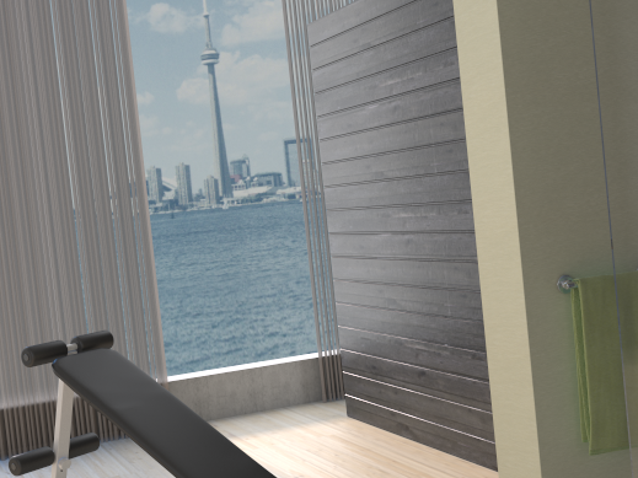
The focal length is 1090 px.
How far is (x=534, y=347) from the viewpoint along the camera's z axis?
263 centimetres

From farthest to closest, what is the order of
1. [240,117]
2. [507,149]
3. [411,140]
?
[240,117] → [411,140] → [507,149]

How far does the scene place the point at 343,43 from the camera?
18.0 ft

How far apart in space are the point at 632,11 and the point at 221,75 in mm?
33895

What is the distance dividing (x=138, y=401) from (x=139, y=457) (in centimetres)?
136

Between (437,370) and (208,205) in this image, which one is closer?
(437,370)

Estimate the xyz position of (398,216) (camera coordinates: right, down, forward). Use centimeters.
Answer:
(37, -10, 513)

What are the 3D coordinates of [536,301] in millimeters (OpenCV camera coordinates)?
(523, 151, 2635)

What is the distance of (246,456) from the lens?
4.12 m

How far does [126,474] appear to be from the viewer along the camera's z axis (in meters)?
5.14

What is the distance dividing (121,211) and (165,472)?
61.6 inches

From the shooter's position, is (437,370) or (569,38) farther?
(437,370)

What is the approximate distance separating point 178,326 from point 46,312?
1207 inches

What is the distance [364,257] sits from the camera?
5549 millimetres

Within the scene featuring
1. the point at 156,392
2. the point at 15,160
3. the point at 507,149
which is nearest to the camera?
the point at 507,149

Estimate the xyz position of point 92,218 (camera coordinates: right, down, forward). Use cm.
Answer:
(-123, -11, 589)

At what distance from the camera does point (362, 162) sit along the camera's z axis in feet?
17.8

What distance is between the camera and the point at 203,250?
118ft

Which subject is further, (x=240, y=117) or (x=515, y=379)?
(x=240, y=117)

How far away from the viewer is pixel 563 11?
267cm

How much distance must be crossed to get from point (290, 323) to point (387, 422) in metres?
30.3

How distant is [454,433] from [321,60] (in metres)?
2.10

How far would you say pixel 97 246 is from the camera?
5.92 meters
